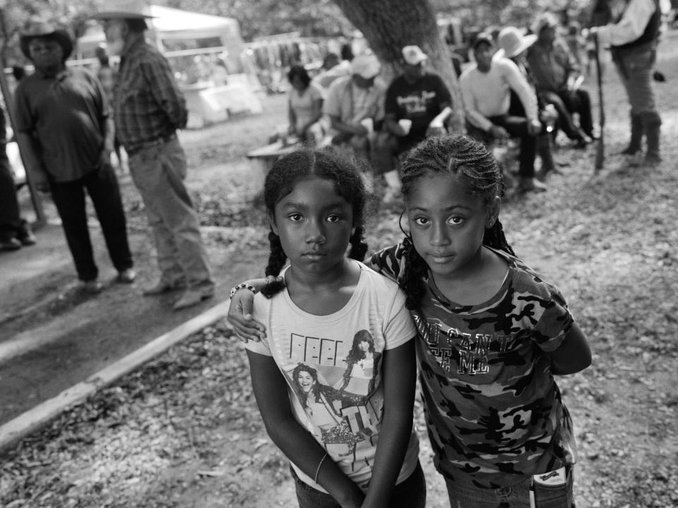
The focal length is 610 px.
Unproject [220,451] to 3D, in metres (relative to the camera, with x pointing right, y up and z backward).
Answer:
(-0.59, -0.98, -3.01)

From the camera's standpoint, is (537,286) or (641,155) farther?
(641,155)

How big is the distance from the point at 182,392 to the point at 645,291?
3.03 metres

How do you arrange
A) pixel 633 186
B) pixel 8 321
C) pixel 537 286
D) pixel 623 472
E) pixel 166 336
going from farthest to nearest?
pixel 633 186, pixel 8 321, pixel 166 336, pixel 623 472, pixel 537 286

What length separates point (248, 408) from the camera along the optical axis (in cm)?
332

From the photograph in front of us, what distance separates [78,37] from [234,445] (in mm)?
18348

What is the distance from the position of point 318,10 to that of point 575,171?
92.1ft

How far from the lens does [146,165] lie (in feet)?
14.5

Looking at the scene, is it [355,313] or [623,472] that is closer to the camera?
[355,313]

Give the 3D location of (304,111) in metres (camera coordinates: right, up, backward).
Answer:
(-0.46, 1.91, -8.11)

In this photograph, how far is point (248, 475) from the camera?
2.80 m

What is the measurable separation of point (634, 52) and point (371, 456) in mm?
6073

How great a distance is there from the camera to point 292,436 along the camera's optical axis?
5.43 feet

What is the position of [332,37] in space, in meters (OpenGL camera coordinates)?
(-0.30, 10.97, -30.67)

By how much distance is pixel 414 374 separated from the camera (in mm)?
1631

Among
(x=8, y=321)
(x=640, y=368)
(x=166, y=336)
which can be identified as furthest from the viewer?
(x=8, y=321)

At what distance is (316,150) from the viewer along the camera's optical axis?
162 cm

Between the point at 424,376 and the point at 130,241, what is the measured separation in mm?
5487

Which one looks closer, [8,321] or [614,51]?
[8,321]

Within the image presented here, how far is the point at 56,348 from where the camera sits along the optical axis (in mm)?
4406

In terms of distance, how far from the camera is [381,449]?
1604 mm

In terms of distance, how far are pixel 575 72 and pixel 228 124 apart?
9033 millimetres

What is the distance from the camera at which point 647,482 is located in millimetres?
2439
